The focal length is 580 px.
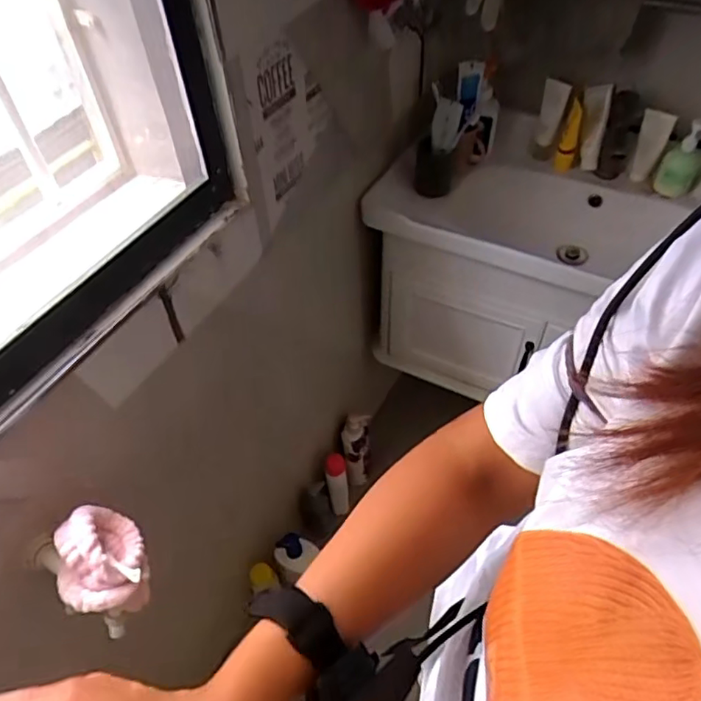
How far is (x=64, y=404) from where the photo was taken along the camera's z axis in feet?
2.210

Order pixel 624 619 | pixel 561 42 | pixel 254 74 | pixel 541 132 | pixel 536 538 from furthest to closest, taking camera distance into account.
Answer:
1. pixel 541 132
2. pixel 561 42
3. pixel 254 74
4. pixel 536 538
5. pixel 624 619

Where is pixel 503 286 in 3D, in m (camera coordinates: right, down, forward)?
(0.299, -0.124, 1.126)

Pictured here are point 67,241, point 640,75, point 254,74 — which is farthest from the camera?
point 640,75

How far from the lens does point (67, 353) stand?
0.659m

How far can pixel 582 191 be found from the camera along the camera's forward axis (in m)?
1.250

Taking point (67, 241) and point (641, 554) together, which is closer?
point (641, 554)

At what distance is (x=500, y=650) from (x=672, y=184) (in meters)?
1.175

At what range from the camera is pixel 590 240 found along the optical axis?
4.119 feet

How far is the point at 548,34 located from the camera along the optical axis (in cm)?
118.0

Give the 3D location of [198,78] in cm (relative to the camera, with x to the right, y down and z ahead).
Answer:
(-19.3, -34.6, 73.2)

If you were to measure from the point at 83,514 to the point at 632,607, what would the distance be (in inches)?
23.22

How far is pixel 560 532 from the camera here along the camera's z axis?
268mm

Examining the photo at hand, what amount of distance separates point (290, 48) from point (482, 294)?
0.590 m

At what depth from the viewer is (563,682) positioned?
23.9 cm

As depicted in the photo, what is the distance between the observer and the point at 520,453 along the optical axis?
13.50 inches

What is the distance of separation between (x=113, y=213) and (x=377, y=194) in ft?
1.609

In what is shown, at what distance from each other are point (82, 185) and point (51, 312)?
359mm

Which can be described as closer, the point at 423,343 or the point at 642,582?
the point at 642,582

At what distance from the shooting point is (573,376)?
0.318 meters

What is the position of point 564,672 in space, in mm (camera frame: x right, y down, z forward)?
(89, 134, 240)

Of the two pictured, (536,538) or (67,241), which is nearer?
(536,538)

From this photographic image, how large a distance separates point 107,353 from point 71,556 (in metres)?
0.229
